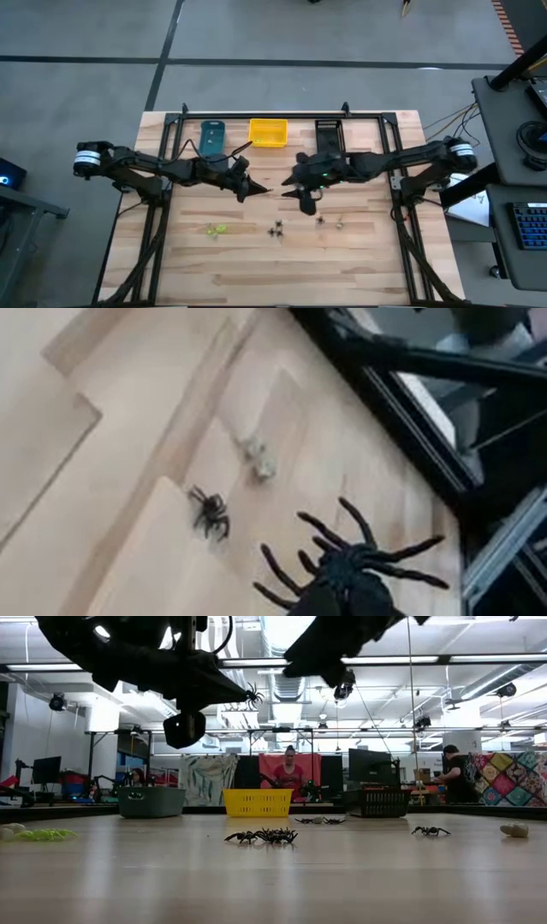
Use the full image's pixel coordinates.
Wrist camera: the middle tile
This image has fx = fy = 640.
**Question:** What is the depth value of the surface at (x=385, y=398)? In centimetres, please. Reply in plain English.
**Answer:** Estimated at 61.9 cm.

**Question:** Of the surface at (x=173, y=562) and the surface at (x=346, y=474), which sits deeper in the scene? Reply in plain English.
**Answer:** The surface at (x=346, y=474) is more distant.

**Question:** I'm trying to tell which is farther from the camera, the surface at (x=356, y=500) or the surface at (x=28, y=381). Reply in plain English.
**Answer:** The surface at (x=356, y=500) lies farther out.

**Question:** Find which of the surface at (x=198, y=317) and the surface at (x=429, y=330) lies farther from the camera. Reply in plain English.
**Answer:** It's the surface at (x=429, y=330).

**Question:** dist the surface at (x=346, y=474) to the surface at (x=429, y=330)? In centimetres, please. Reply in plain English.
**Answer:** Close to 47.3 cm.

